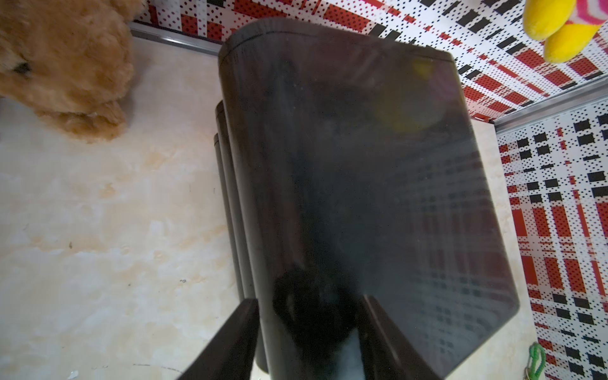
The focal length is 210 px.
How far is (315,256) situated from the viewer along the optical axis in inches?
3.59

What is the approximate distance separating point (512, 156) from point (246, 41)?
75.6 centimetres

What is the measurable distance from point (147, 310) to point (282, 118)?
228mm

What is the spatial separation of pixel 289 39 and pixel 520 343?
69.3 cm

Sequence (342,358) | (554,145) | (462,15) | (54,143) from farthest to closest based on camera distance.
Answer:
(554,145) > (462,15) > (54,143) > (342,358)

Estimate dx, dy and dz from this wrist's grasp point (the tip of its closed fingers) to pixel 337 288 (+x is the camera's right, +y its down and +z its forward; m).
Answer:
(0.013, -0.010, -0.003)

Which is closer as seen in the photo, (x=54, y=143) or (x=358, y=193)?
(x=358, y=193)

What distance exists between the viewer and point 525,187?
55.8 centimetres

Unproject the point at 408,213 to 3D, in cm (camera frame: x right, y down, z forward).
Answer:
(6.2, 1.5, 12.9)

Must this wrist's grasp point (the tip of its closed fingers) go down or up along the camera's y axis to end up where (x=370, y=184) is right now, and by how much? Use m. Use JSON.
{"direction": "up", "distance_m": 0.052}

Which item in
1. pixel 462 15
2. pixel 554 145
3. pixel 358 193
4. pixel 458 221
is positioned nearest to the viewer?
pixel 358 193

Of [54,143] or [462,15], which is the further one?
[462,15]

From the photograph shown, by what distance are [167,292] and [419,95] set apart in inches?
11.16

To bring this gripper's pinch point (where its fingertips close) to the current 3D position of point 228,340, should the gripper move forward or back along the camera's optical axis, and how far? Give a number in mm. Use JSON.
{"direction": "back", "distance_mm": 27}

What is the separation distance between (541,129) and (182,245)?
801mm

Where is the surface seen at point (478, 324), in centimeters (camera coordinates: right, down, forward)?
(10.9, 8.1, 13.5)

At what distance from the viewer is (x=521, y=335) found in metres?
0.461

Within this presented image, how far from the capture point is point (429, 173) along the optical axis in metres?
0.144

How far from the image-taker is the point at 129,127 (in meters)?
0.228

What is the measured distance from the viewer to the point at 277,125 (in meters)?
0.104

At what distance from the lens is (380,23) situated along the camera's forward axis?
1.018 ft

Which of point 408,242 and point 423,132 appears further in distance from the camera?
point 423,132

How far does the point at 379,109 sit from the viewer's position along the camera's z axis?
13.4 centimetres

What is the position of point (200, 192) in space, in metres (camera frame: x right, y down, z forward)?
(-0.121, 0.005, 0.245)

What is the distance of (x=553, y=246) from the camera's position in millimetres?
514

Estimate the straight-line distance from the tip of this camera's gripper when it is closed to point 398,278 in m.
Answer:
0.052

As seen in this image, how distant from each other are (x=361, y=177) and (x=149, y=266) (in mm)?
226
